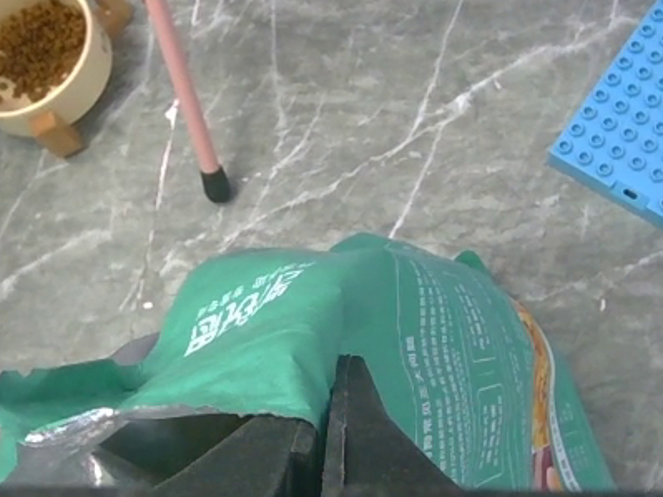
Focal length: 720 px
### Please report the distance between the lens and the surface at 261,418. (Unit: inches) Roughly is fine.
4

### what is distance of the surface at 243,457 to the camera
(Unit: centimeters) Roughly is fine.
9

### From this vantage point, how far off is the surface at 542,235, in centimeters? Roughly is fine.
51

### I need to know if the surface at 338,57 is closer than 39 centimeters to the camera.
no

